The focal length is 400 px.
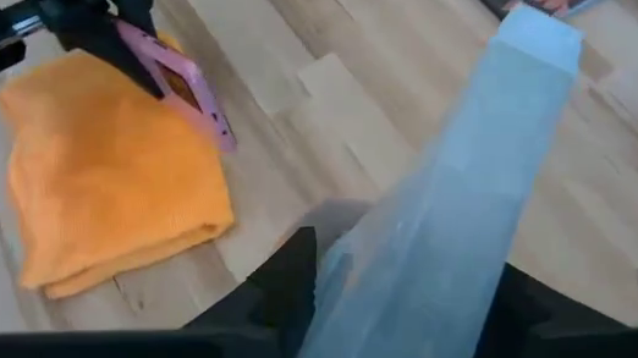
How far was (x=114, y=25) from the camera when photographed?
29.6cm

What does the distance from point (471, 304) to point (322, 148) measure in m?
0.289

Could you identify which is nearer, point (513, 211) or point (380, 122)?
point (513, 211)

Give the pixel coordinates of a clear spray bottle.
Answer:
(443, 263)

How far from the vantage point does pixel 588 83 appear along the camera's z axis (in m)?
0.371

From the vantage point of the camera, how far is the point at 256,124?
1.172 ft

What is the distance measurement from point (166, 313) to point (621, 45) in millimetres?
494

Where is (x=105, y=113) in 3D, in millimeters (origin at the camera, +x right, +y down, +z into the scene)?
(-185, -57, 353)

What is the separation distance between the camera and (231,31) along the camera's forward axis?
0.390 m

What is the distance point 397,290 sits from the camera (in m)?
0.066

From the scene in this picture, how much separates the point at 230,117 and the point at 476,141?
0.311m

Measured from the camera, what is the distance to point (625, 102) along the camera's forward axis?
1.195 ft

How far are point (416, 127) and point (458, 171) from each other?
29.7 cm

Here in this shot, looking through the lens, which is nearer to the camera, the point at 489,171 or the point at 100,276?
the point at 489,171

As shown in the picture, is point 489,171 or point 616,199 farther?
point 616,199

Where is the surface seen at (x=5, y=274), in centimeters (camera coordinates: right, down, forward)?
(-23.8, 7.3, 31.3)

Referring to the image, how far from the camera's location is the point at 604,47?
0.385 m

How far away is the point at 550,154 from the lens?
346 mm
